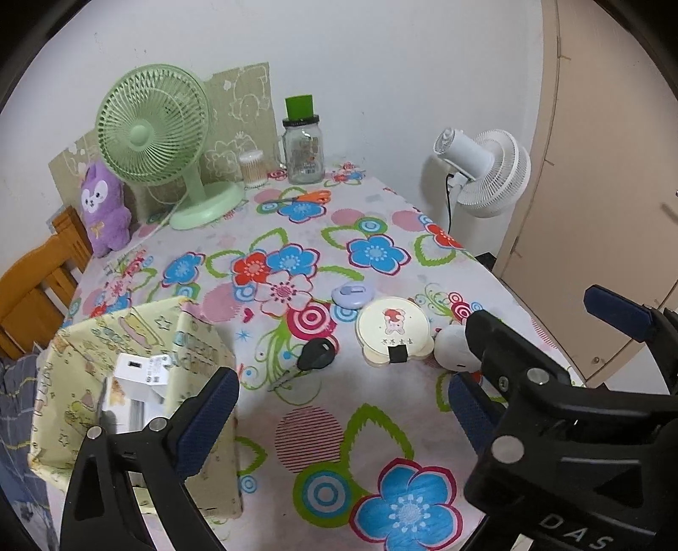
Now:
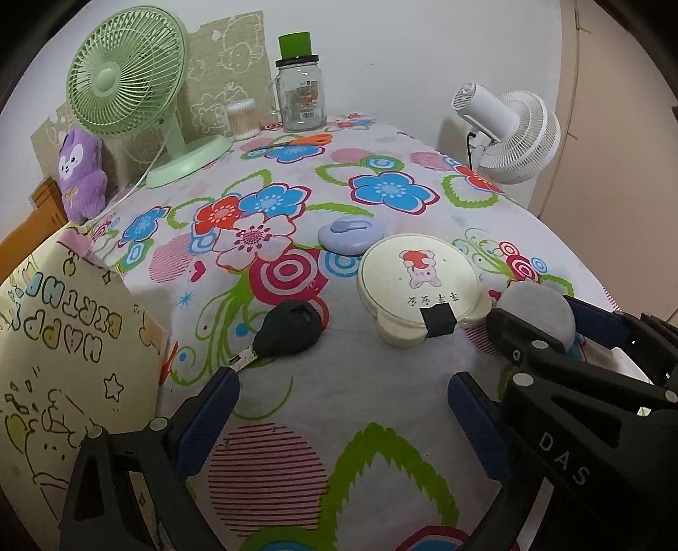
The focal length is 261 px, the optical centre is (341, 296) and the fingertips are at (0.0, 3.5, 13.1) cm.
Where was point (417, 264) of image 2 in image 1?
[392, 319]
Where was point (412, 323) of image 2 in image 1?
[382, 354]
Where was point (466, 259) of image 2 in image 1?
[423, 311]
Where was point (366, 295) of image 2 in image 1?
[359, 336]
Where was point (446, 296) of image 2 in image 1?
[405, 340]
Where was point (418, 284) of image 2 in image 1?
[390, 332]
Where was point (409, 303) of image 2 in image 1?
[382, 343]
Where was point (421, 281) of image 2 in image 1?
[392, 330]
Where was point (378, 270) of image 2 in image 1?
[368, 321]
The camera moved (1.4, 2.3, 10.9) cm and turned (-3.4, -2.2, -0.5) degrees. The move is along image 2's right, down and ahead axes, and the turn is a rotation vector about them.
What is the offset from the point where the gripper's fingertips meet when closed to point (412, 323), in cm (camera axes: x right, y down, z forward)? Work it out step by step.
Match in image 1: (382, 354)
Lens distortion: too large to triangulate
Estimated depth ≈ 12.9 cm
Right of the camera = (x - centre x) × depth / focal length = (412 - 341) × 12.9 / 261 = 3.5 cm
Down from the camera = (y - centre y) × depth / focal length = (323 - 296) × 12.9 / 261 = 1.3 cm
From the fingertips = (right, down, depth) - fingertips = (3.5, 1.3, 12.9) - (0.0, 3.5, 13.1) = (3.5, -2.2, -0.2) cm
Between the fingers? no
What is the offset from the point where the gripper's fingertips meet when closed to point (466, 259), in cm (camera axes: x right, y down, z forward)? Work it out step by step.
Match in image 1: (423, 311)
Lens distortion: too large to triangulate
Estimated depth ≈ 15.5 cm
Right of the camera ≈ 8.2 cm
Down from the camera ≈ -2.4 cm
From the fingertips = (right, down, depth) - fingertips = (8.2, -2.4, 15.5) - (0.0, 3.5, 13.1) = (8.2, -5.9, 2.4) cm
Between the fingers? no
